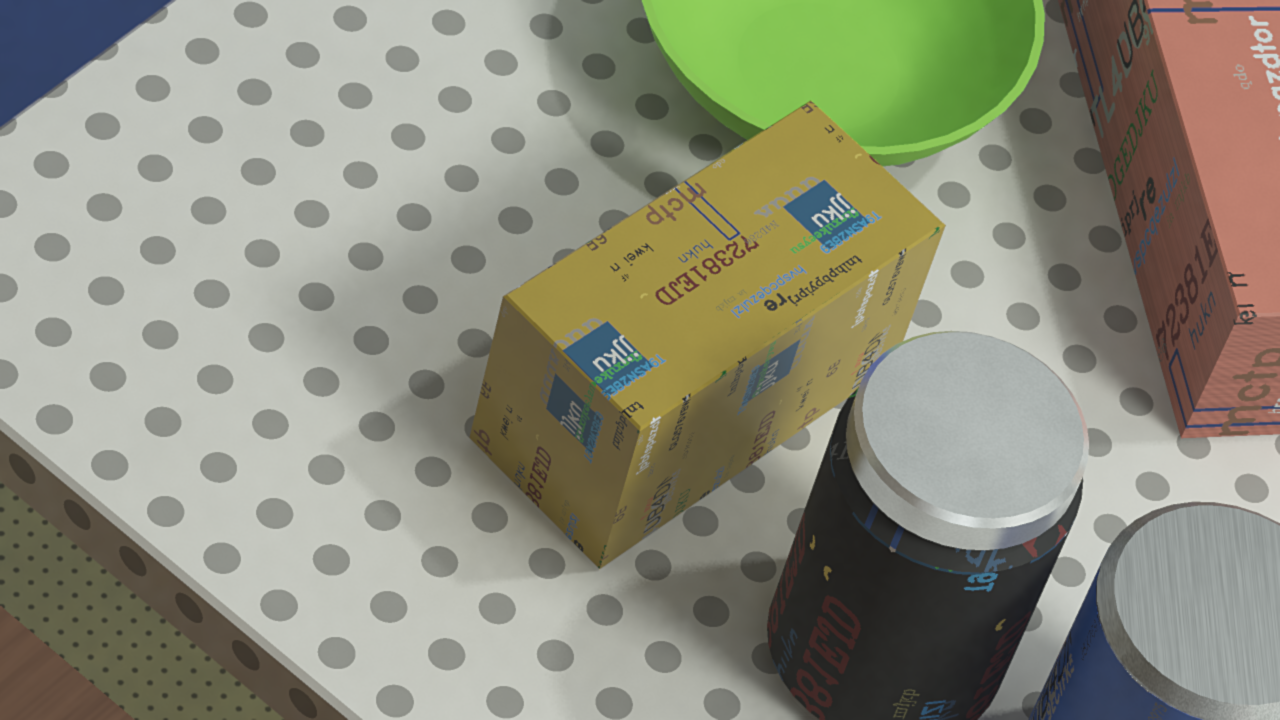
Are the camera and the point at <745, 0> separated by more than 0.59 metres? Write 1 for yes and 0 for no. 1
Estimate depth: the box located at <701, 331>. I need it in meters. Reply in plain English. The z-distance from the camera to the box located at <701, 331> is 1.25 metres.
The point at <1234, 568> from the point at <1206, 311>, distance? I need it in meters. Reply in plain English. In the real scene, the point at <1234, 568> and the point at <1206, 311> are separated by 0.16 metres, point to point.
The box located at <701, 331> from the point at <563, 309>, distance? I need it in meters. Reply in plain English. Measured in 3D, the distance from the box located at <701, 331> to the point at <563, 309> is 0.04 metres.
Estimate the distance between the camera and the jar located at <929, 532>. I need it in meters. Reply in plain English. In camera coordinates, the jar located at <929, 532> has a depth of 1.18 metres.
